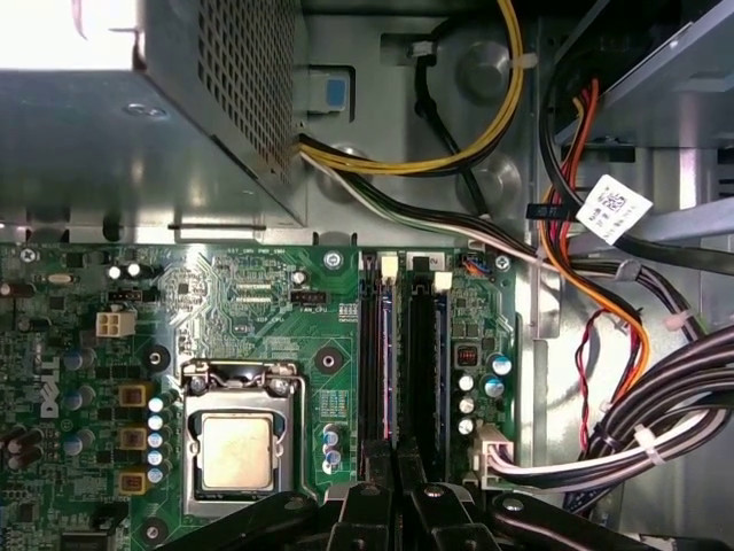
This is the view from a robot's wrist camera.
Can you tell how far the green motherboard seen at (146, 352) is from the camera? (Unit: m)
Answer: The depth is 0.195 m.
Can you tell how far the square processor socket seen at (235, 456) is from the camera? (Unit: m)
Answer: The depth is 0.189 m.
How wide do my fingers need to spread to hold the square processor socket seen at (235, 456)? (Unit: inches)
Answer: Probably around 1.2 in.
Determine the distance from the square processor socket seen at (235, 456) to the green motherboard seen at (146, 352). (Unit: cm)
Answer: Estimated: 5.8 cm.
